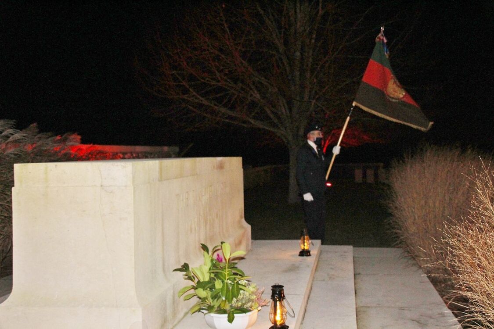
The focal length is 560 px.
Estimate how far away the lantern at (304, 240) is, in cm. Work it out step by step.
Edges: (304, 228), (304, 256)
Physical size ~ 40.7 cm
Size in the image = 256 - 228 = 28 px
Depth = focal length * physical size / size in the image = 560 * 40.7 / 28 = 814.0 cm
